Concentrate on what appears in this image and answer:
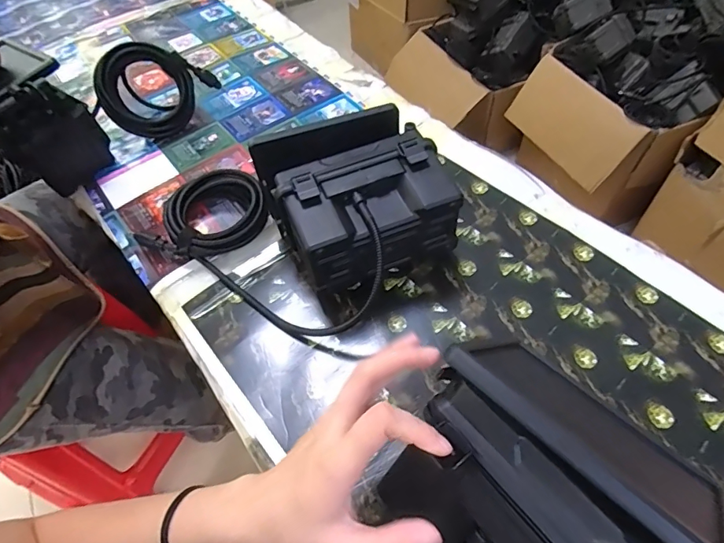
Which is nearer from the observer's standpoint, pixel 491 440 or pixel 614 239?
pixel 491 440

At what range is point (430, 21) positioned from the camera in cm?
160.5

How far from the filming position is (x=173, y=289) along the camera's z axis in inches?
20.42

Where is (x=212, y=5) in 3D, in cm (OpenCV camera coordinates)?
(-27.7, -49.3, 85.3)

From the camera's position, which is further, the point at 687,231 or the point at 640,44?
the point at 640,44

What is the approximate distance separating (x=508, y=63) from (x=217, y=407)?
1.308 m

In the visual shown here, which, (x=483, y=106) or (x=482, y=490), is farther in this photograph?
(x=483, y=106)

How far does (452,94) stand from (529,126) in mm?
280

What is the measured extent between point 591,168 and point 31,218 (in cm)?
125.8

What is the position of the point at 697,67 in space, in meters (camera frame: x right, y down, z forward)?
(0.807, -0.491, 1.104)

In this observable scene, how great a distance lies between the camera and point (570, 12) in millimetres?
1273

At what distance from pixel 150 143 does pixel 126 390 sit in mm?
349

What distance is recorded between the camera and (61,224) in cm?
79.9

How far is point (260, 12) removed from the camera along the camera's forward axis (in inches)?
33.12

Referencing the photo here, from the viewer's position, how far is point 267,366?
0.448 metres

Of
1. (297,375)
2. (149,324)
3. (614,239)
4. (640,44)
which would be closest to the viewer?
(297,375)

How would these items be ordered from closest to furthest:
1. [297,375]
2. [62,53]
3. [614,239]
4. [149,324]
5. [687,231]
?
[297,375]
[614,239]
[62,53]
[149,324]
[687,231]

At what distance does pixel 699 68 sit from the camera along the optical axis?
3.614 feet

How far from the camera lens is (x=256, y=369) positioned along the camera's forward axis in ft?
1.466

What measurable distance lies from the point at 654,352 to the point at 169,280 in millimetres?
504

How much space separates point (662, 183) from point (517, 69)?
0.567 m

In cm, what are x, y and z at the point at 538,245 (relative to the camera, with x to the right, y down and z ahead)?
(19.5, -2.8, 50.7)

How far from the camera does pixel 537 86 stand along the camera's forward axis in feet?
4.382
